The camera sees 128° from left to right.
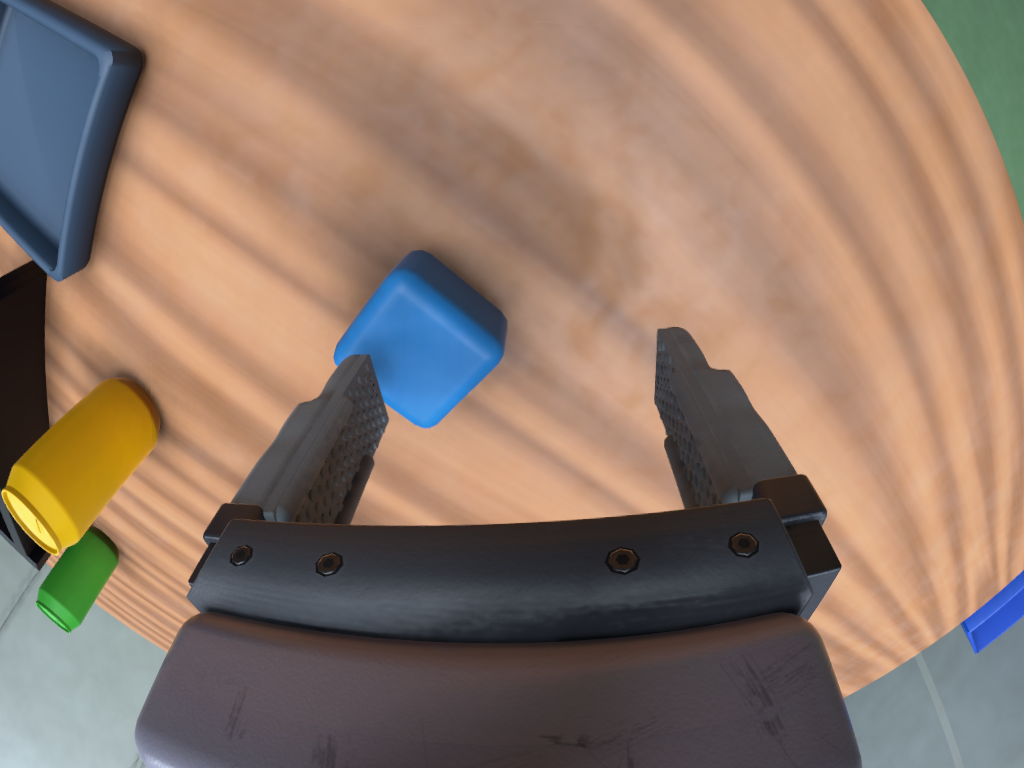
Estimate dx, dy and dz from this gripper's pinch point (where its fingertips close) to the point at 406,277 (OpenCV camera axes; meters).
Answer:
(-0.038, -0.036, 0.005)

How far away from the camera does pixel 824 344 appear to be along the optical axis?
0.659 ft

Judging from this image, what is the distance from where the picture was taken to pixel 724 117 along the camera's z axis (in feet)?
0.497

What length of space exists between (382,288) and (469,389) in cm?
5.2

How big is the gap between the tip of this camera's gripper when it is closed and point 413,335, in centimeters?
4.2

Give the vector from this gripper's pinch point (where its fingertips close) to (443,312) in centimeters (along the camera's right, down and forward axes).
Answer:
(-2.5, -2.3, 1.0)

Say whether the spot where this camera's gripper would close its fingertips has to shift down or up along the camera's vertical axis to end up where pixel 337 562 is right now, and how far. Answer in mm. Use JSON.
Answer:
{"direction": "down", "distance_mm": 29}

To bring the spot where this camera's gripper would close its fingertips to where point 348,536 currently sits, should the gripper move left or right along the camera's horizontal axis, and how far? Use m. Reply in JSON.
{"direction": "left", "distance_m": 0.027}

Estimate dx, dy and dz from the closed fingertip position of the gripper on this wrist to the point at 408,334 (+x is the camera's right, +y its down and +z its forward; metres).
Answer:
(-0.039, -0.016, 0.013)

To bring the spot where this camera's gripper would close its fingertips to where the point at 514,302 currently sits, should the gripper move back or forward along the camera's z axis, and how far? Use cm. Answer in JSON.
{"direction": "forward", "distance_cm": 4.7}

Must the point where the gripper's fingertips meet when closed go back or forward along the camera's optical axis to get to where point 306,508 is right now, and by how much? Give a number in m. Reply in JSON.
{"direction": "back", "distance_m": 0.052}

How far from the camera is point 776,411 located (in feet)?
0.733

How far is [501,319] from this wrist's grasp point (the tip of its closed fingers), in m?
0.044

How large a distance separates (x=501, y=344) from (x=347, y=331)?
0.200ft

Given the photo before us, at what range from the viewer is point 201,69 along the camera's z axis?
0.142m

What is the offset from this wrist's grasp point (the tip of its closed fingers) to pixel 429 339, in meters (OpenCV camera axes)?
(-0.031, -0.014, 0.014)

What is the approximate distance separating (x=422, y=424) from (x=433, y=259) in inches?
2.69

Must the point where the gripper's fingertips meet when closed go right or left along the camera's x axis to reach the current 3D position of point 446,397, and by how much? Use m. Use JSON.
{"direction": "left", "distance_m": 0.027}

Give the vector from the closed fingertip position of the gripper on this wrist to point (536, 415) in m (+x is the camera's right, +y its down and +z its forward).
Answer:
(0.012, 0.018, 0.078)

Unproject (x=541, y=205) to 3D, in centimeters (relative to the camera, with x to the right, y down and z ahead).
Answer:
(1.2, -7.3, 17.8)
